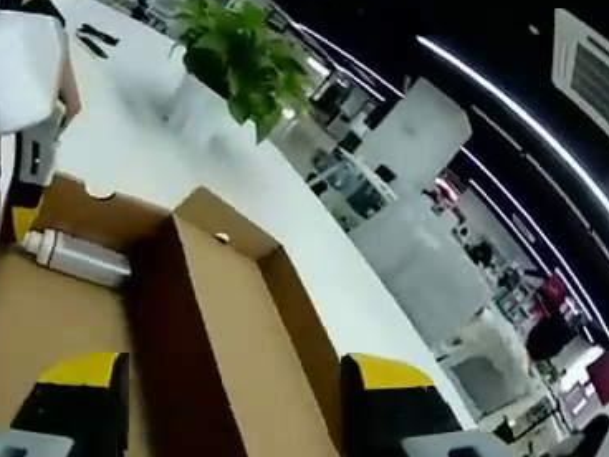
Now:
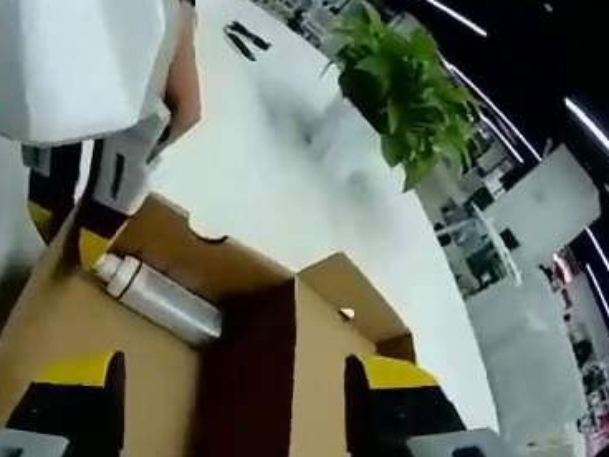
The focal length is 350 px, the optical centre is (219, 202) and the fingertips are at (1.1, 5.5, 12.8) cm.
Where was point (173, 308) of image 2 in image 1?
[91, 260]
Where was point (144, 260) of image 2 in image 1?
[58, 229]
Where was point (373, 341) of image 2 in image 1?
[253, 258]
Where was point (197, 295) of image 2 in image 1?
[106, 247]
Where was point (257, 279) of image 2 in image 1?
[149, 223]
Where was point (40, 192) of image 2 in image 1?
out of view
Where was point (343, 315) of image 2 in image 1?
[219, 239]
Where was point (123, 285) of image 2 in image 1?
[48, 253]
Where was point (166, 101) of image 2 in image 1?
[60, 99]
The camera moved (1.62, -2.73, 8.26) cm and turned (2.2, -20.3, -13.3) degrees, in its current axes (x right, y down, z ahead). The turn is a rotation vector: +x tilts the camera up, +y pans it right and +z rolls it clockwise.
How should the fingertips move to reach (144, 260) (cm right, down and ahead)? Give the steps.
Same point in image 1: (58, 229)
Lens distortion: too large to triangulate
Depth ≈ 25.5 cm
Right of the camera ≈ -5.6 cm
Down from the camera ≈ 4.4 cm
From the fingertips = (right, down, depth) − fingertips = (-5.6, 4.4, 25.5) − (1.1, 5.5, 12.8) = (-6.7, -1.1, 12.7) cm
Would closing now pinch that exact spot? no
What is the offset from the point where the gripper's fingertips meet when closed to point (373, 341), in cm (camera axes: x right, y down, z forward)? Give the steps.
Same point in image 1: (253, 258)
Lens distortion: too large to triangulate
Depth ≈ 30.1 cm
Right of the camera ≈ 15.1 cm
Down from the camera ≈ 13.7 cm
From the fingertips = (right, down, depth) − fingertips = (15.1, 13.7, 30.1) − (1.1, 5.5, 12.8) = (14.0, 8.2, 17.3) cm
Would closing now pinch that exact spot? no
